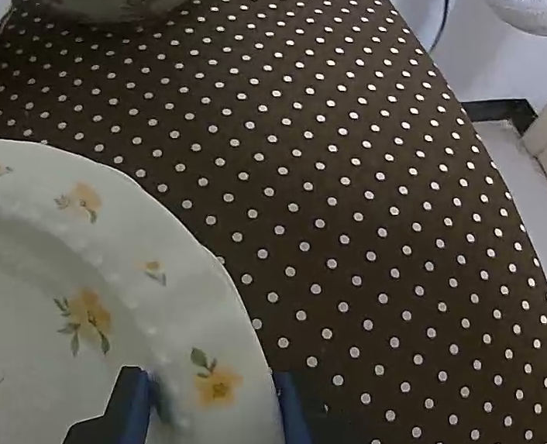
Query: Judging by depth only, is the surface at (396, 80) nearer to the viewer than the surface at (211, 175)?
A: No
B: Yes
Result: A
Query: Now find how far the surface at (396, 80) is from the surface at (425, 201).
A: 2 inches
B: 3 inches
Result: B
Query: Estimate the depth separation of the surface at (506, 63) relative to the surface at (425, 201).
A: 32 inches
B: 15 inches
Result: A
Query: Could you check which is nearer to the camera, the surface at (244, 215) or the surface at (179, 349)?
A: the surface at (179, 349)
B: the surface at (244, 215)
Result: A
Query: the depth at the surface at (18, 400)?
A: 5 inches
B: 7 inches
Result: A
